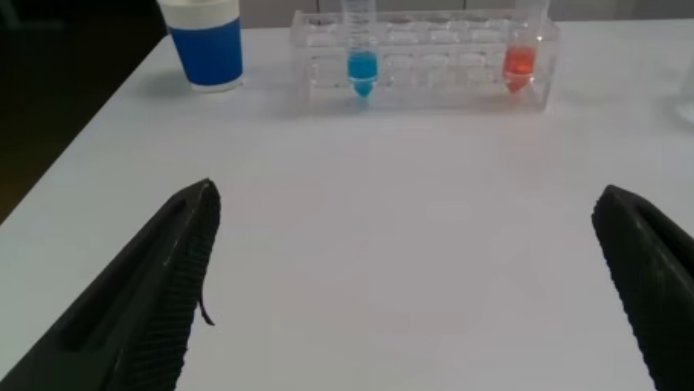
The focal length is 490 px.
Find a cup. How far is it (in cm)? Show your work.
Location: (218, 55)
Edge pixels: (173, 38), (240, 35)
Size in the image = √((240 − 173)² + (38 − 35)²) = 67 px
True size ≈ 6.4 cm
Depth = focal length × true size ÷ size in the image = 490 × 6.4 ÷ 67 = 46.8 cm
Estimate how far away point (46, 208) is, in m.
0.370
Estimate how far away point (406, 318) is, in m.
0.285
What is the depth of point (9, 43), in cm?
273.0
